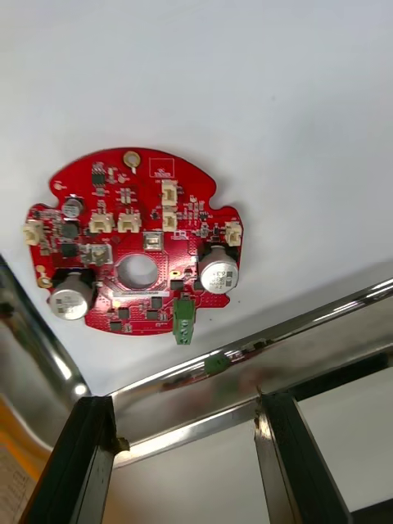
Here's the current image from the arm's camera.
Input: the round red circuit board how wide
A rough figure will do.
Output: About 0.09m, judging by the image.
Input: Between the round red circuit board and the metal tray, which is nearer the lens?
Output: The round red circuit board, by the look of it.
